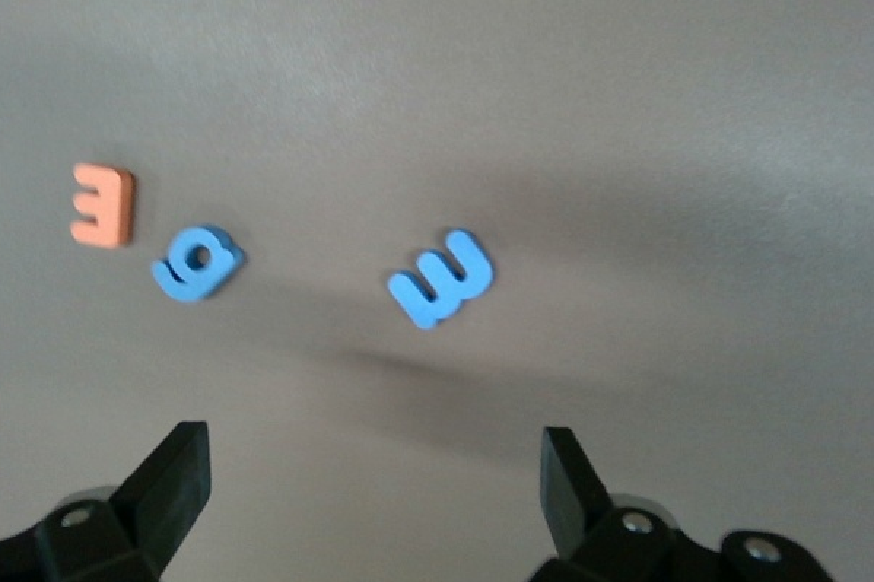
- With x increasing to the right across the image, is the x-coordinate of the small blue letter at (x=428, y=309) greater than that of the orange letter at (x=107, y=229)?
= yes
- Trading the positions of the orange letter at (x=107, y=229) and the small blue letter at (x=428, y=309), which of them, the small blue letter at (x=428, y=309) or the orange letter at (x=107, y=229), moves to the right?
= the orange letter
